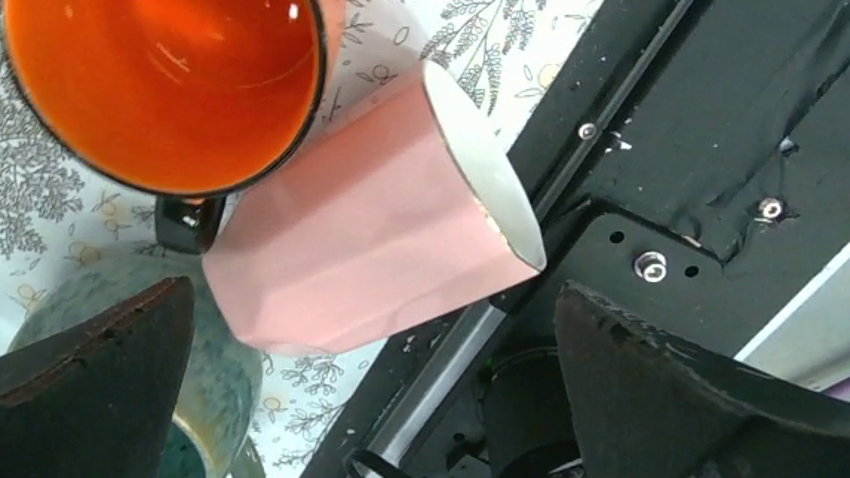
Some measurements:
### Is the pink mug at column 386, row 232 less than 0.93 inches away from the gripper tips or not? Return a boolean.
False

